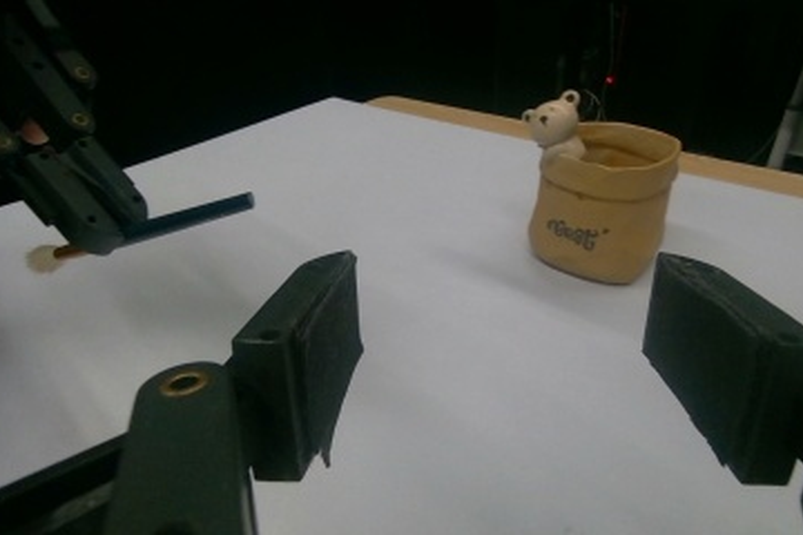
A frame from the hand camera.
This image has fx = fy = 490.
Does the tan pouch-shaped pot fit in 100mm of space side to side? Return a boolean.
true
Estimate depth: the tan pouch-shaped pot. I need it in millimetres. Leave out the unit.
265
